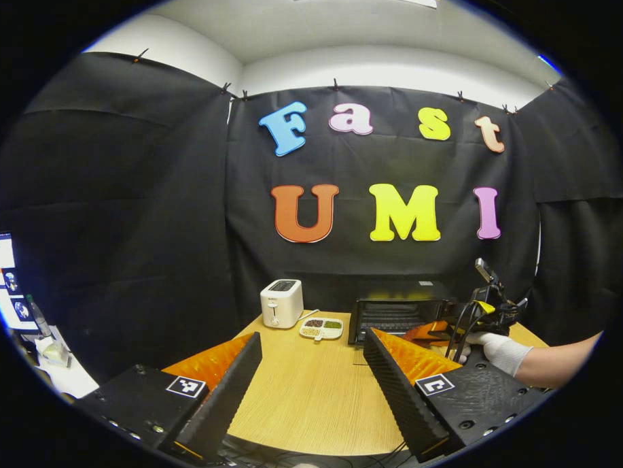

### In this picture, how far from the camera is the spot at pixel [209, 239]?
About 89.4 centimeters

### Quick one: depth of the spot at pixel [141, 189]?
About 61.9 centimeters

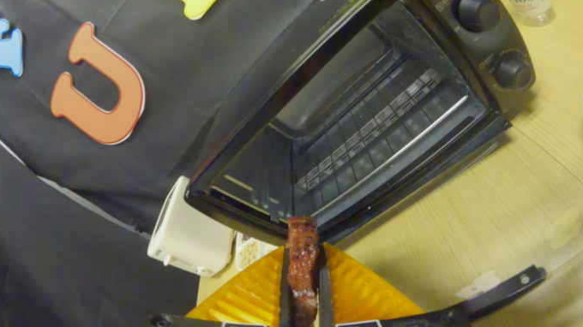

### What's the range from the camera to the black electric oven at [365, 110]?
About 38.1 centimeters

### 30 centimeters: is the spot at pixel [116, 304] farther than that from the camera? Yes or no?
Yes

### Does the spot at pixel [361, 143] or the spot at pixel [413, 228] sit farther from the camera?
The spot at pixel [361, 143]

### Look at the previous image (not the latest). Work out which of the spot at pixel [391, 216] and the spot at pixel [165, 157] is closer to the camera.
The spot at pixel [165, 157]

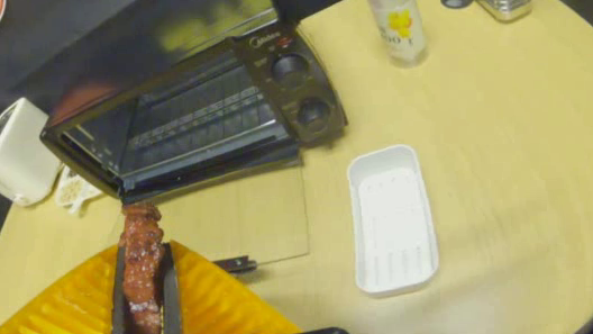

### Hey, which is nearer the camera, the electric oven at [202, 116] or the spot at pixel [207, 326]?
The spot at pixel [207, 326]

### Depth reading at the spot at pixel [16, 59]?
About 59.2 centimeters

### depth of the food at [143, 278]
About 10.2 centimeters

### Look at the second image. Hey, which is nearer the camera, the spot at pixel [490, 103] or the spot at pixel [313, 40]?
The spot at pixel [313, 40]

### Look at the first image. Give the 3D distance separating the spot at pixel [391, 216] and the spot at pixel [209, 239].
About 82.7 centimeters

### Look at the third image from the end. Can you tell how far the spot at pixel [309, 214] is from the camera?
About 99.0 centimeters

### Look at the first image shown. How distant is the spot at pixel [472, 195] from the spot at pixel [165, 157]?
About 138.5 centimeters

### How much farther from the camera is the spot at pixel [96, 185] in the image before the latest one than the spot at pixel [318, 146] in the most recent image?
26.1 centimeters

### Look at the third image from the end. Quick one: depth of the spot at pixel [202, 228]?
About 86.5 centimeters

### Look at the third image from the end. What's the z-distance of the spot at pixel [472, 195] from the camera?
About 82.8 centimeters

